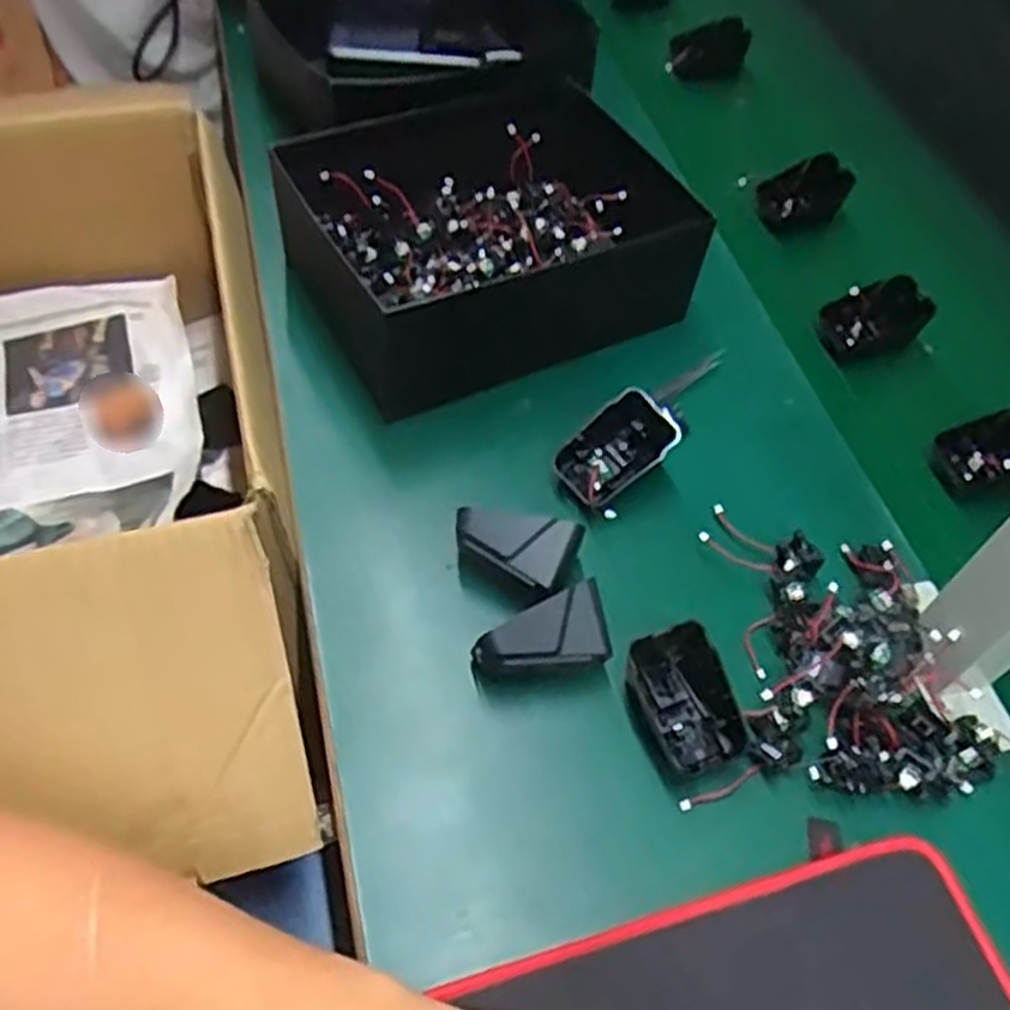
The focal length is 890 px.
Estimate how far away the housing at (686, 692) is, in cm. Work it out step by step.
Edges: (653, 634), (706, 772)
Physical size ≈ 7.4 cm
Size in pixels = √((706 − 653)² + (772 − 634)²) = 148 px
Distance = focal length × physical size ÷ size in pixels = 890 × 7.4 ÷ 148 = 44.5 cm
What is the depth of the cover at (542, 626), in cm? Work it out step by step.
Edges: (470, 650), (605, 620)
Physical size ≈ 7.1 cm
Size in pixels = √((605 − 470)² + (650 − 620)²) = 138 px
Distance = focal length × physical size ÷ size in pixels = 890 × 7.1 ÷ 138 = 45.8 cm
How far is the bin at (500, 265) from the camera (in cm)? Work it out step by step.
Edges: (315, 305), (677, 178)
Physical size ≈ 26.3 cm
Size in pixels = √((677 − 315)² + (305 − 178)²) = 384 px
Distance = focal length × physical size ÷ size in pixels = 890 × 26.3 ÷ 384 = 61.0 cm
